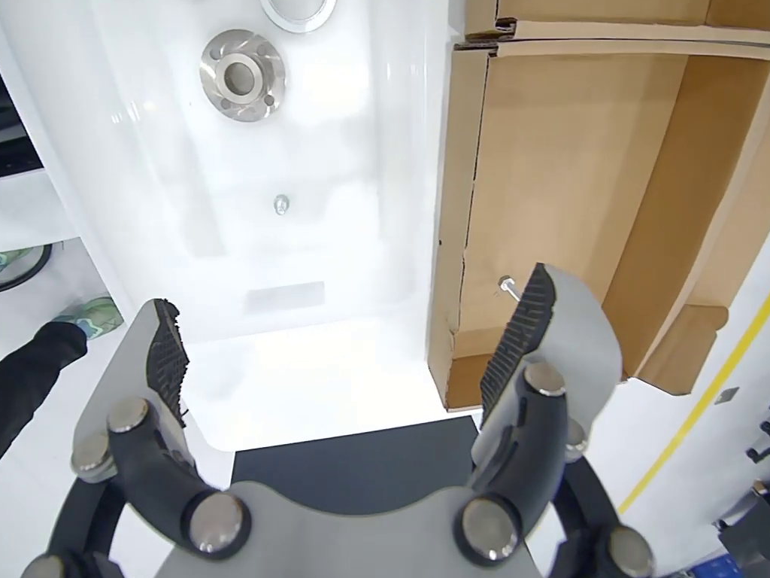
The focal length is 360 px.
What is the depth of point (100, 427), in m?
0.080
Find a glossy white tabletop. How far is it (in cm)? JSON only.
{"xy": [315, 159], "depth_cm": 28.3}
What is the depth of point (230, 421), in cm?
44.0
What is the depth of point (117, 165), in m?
0.268
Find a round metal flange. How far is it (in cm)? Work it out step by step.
Location: (241, 48)
Edges: (200, 76), (285, 76)
Size in pixels = 285 − 200 = 85 px
Physical size ≈ 5.6 cm
Depth = focal length × physical size / size in pixels = 360 × 5.6 / 85 = 23.7 cm
